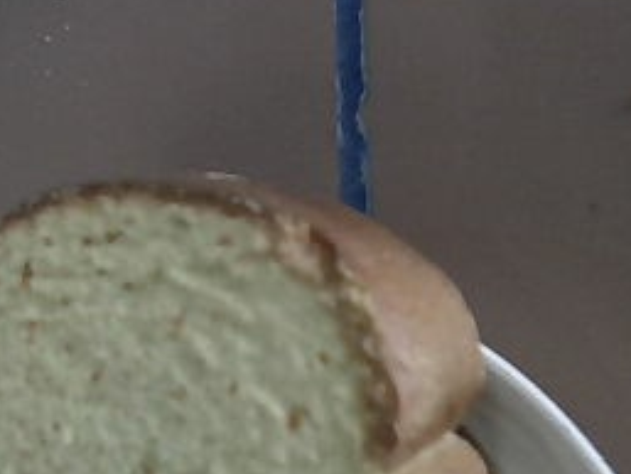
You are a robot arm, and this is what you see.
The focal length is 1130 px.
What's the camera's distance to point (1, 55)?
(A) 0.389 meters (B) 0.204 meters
(A) 0.389 meters

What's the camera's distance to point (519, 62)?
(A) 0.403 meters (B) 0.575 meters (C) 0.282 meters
(C) 0.282 meters

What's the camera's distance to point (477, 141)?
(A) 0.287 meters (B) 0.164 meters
(A) 0.287 meters

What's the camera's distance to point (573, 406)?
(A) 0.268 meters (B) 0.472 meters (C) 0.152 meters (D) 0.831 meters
(A) 0.268 meters

